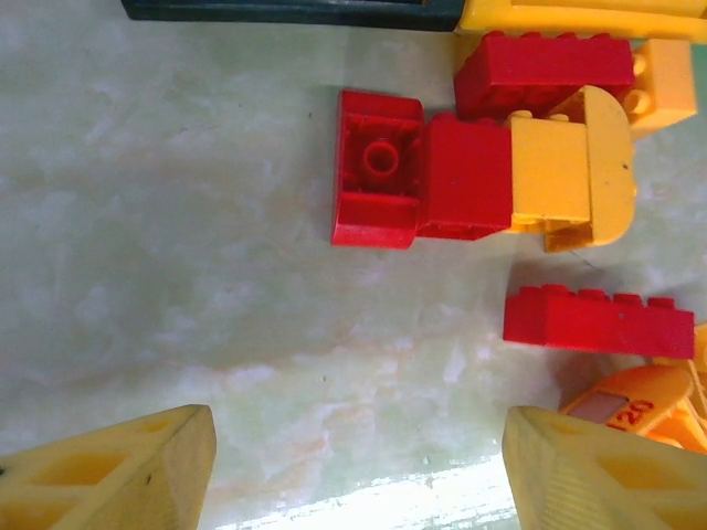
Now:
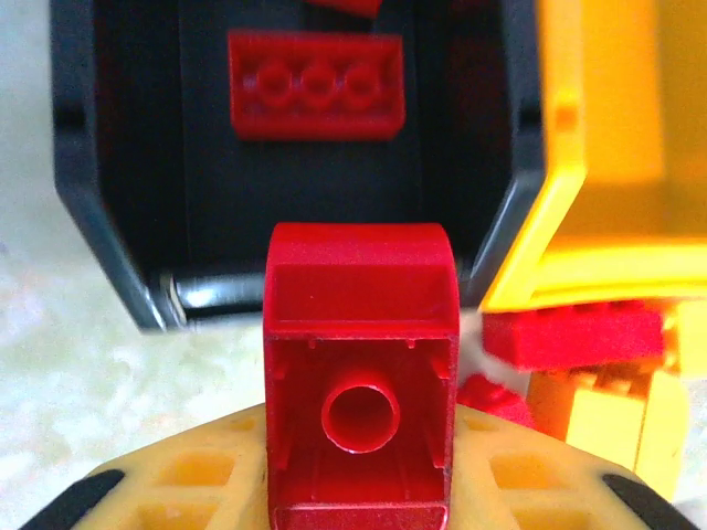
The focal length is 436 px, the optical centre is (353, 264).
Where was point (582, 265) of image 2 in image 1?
out of view
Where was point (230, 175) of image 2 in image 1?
out of view
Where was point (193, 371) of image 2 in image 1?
[176, 110]
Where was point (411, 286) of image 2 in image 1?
moved
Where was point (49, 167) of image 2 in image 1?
out of view
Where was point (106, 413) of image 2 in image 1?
[84, 145]
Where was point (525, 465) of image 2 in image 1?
on the gripper
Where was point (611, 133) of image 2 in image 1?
out of view
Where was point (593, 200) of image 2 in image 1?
out of view
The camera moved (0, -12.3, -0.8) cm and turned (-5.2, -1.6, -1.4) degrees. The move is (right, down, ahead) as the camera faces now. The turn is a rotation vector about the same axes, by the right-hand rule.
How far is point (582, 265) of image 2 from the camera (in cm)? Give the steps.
Same point in image 1: out of view, so can't triangulate
Estimated depth ≈ 15.4 cm
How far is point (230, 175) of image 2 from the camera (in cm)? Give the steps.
Same point in image 1: out of view, so can't triangulate
Estimated depth ≈ 17.3 cm
